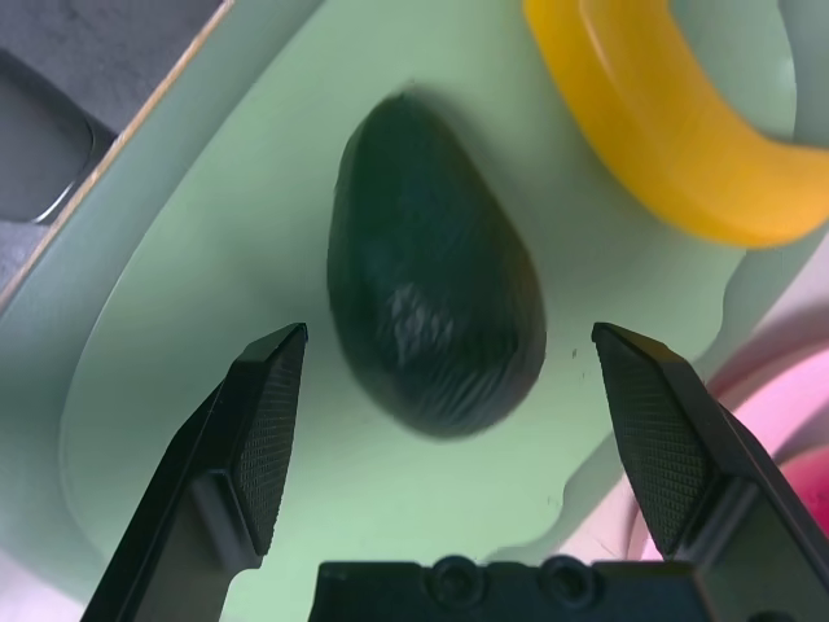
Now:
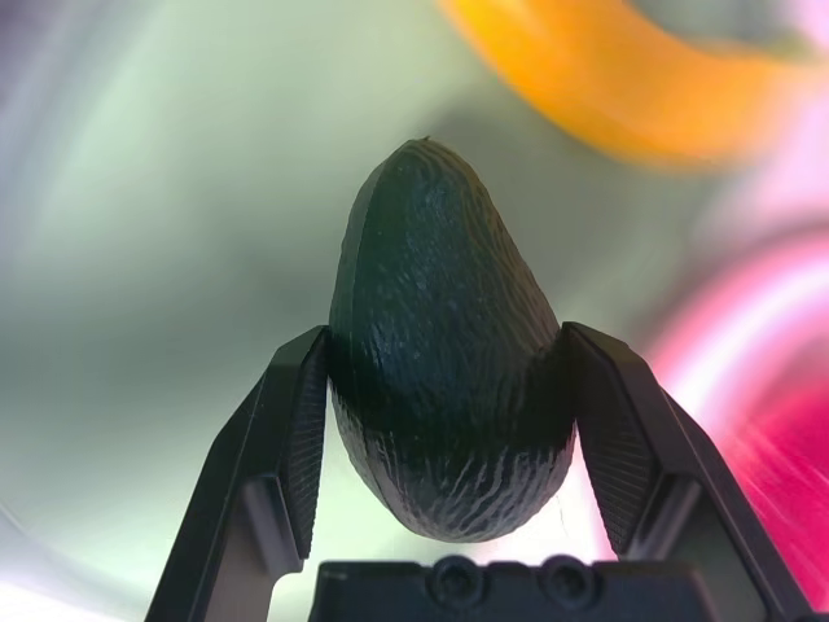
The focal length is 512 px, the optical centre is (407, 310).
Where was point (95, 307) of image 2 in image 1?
[181, 340]
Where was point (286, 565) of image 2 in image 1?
on the gripper
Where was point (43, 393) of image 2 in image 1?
[120, 417]
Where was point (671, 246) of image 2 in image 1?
[725, 326]
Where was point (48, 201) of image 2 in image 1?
[153, 236]
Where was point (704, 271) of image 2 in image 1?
[752, 351]
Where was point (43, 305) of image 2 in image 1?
[133, 334]
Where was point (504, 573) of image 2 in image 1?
on the gripper
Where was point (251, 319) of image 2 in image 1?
[326, 363]
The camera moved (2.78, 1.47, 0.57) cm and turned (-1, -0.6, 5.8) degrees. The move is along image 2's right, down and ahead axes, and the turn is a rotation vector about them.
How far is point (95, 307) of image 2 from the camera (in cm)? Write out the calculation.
Same point in image 1: (181, 340)
Lens distortion: small
Without the rotation = (181, 340) rotated by (1, 0.6, -5.8) degrees = (191, 353)
Parallax in x = 191 - 95 = 96 px
Pixels from centre = 191 - 407 = -216 px
Depth = (focal length × move right - pixels from centre × move ahead) / parallax = (512 × 2.78 - (-216) × 0.57) / 96 = (1423.36 - (-123.12)) / 96 = 1546.48 / 96 = 16.1 cm
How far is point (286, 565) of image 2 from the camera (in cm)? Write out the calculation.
Same point in image 1: it moves with the camera, so can't triangulate
Depth ≈ 9.5 cm
